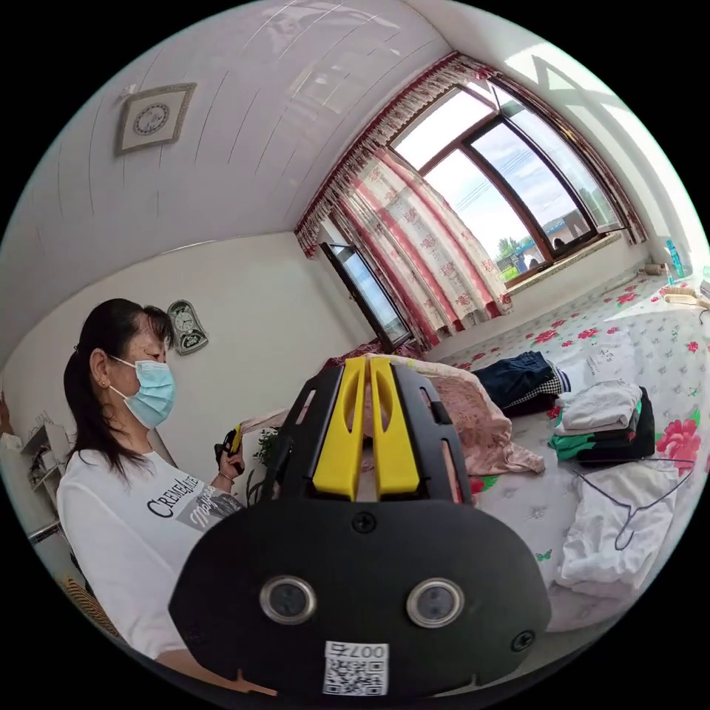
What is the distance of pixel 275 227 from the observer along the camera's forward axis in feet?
8.541

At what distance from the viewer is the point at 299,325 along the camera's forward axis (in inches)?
98.00

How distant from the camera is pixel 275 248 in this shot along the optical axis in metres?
2.636

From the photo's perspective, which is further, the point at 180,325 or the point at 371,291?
the point at 371,291

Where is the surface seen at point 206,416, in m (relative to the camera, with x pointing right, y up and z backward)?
(-1.395, -0.498, -1.616)

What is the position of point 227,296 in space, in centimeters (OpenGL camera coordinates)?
(-149.4, 76.1, -208.2)

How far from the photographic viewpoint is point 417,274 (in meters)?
2.152

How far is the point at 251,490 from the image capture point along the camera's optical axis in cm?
155.2

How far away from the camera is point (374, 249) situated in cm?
234.6

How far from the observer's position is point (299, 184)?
202.9cm

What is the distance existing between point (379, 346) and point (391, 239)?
128.5cm

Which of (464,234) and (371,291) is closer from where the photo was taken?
(464,234)

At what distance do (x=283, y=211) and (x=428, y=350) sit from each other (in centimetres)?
274.2

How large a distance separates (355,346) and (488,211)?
2.340 m

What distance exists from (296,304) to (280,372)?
3.030ft

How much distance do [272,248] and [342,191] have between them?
1.267 metres

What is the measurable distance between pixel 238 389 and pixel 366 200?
8.474ft

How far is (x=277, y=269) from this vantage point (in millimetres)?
2553

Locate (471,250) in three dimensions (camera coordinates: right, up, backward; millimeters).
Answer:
(1146, 1111, -1707)

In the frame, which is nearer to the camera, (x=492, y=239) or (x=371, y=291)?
(x=492, y=239)

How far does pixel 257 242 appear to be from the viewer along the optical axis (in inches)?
98.81
